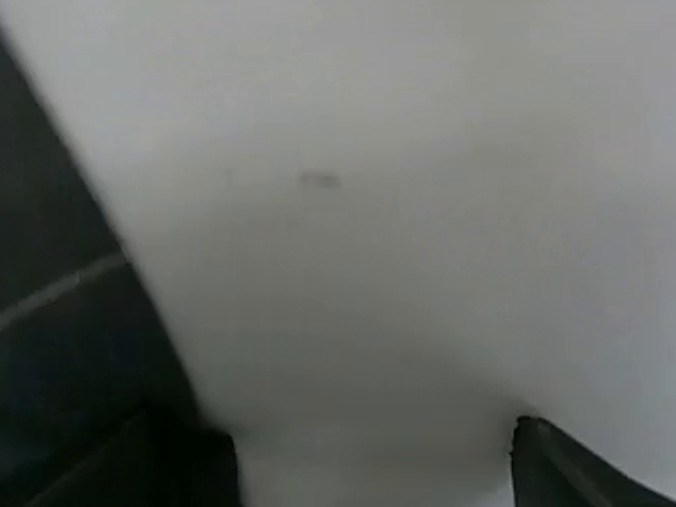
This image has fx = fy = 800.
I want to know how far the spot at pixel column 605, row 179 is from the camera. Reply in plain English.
13.2 cm or so.
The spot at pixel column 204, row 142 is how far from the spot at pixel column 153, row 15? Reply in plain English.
About 1.9 cm.
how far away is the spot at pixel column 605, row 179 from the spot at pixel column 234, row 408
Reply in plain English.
About 7.5 cm.
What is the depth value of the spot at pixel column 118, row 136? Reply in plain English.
12.5 cm from the camera.
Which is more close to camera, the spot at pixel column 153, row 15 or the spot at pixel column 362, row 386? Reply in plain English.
The nearer one is the spot at pixel column 153, row 15.
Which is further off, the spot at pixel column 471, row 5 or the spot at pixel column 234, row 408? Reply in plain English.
The spot at pixel column 234, row 408 is deeper.
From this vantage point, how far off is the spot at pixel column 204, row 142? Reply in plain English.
12.6 cm or so.
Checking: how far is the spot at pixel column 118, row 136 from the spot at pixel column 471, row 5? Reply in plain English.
That's roughly 5.6 cm.
